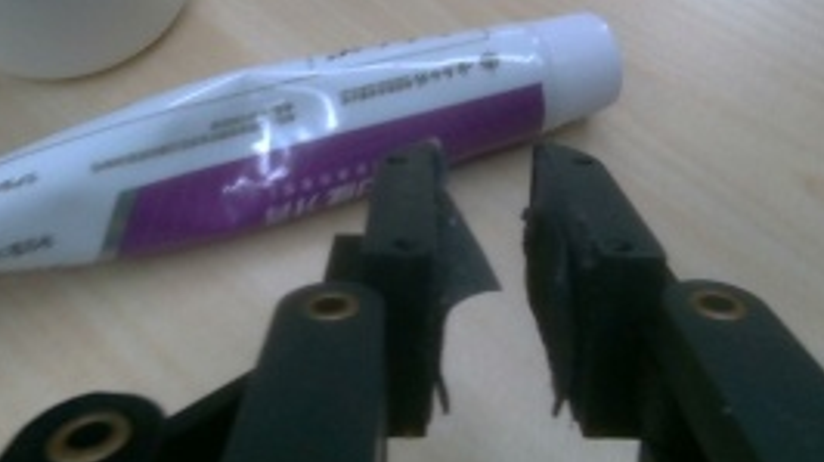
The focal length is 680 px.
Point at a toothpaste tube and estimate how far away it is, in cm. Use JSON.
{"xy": [246, 150], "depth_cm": 15.4}
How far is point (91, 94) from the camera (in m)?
0.192
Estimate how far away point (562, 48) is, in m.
0.165
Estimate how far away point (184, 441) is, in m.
0.061
